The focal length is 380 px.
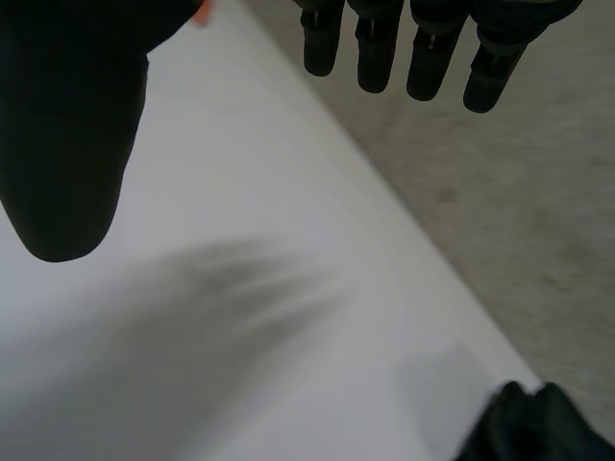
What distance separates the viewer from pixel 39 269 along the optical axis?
178 mm

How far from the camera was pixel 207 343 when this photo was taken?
0.703 ft

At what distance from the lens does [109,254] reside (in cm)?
20.7

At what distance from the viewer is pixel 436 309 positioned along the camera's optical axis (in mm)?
473

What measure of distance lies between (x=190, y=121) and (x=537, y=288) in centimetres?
55.4

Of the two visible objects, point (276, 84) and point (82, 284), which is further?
point (276, 84)

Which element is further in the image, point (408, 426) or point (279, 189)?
point (279, 189)

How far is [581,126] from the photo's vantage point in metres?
0.54

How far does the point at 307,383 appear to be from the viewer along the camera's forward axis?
0.24 meters

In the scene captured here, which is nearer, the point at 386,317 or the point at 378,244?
the point at 386,317

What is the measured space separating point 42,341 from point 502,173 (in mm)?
624

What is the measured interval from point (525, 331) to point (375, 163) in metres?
0.38

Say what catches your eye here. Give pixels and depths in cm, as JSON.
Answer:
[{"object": "dark garment", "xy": [524, 423], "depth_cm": 31.2}]

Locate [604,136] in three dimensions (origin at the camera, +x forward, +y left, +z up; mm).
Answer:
(524, -420, 127)

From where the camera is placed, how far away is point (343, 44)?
728 mm

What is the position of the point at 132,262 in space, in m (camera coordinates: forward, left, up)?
(0.214, 0.098, -0.020)

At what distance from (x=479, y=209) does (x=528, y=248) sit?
9.2 centimetres

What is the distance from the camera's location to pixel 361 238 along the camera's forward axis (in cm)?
45.0
